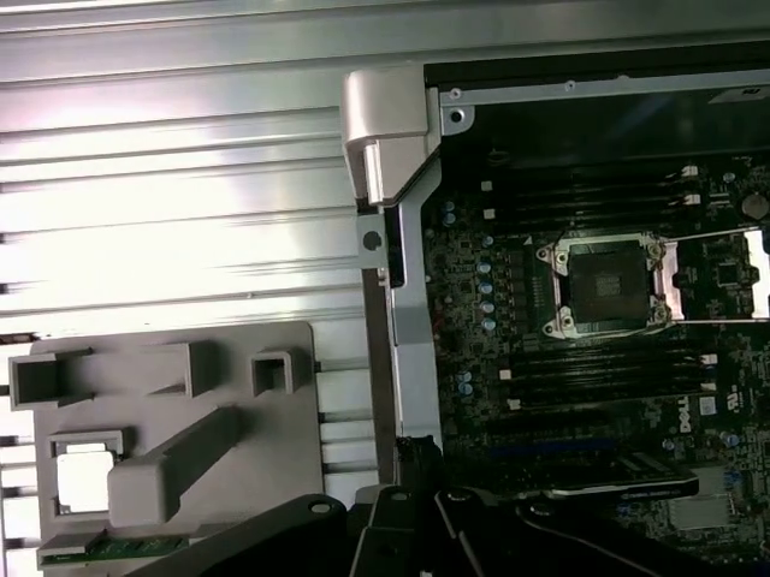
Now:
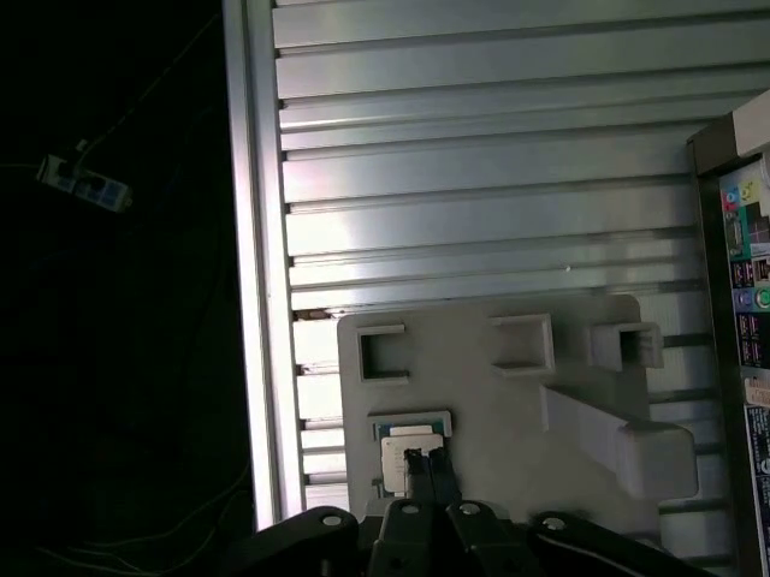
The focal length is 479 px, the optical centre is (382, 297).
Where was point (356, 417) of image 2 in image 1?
[42, 436]
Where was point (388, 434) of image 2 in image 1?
[64, 452]
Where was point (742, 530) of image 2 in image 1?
hidden
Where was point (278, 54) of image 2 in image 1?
out of view
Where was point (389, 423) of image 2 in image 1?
[67, 441]
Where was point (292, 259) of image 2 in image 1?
[4, 286]
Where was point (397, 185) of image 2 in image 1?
[96, 218]
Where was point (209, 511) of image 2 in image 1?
hidden
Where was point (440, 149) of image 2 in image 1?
[137, 185]
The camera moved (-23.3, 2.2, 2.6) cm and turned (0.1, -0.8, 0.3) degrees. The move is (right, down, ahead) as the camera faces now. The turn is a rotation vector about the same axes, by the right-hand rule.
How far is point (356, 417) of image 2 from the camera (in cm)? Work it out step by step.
Same point in image 1: (42, 436)
Lens distortion: small
With the camera's turn undone = (42, 436) rotated by (-0.1, 0.8, -0.3) degrees = (53, 437)
Shift in x = 53 - 356 = -303 px
Pixels from centre = 53 - 382 = -329 px
Depth = (focal length × move right - pixels from centre × move ahead) / shift = (479 × (-23.3) - (-329) × 2.6) / (-303) = (-11160.7 - (-855.4)) / (-303) = -10305.3 / (-303) = 34.0 cm
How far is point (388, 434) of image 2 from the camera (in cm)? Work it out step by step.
Same point in image 1: (64, 452)
Lens distortion: small
With the camera's turn undone = (64, 452) rotated by (-0.1, 0.8, -0.3) degrees = (74, 453)
Shift in x = 74 - 388 = -314 px
Pixels from centre = 74 - 382 = -308 px
Depth = (focal length × move right - pixels from centre × move ahead) / shift = (479 × (-23.3) - (-308) × 2.6) / (-314) = (-11160.7 - (-800.8)) / (-314) = -10359.9 / (-314) = 33.0 cm
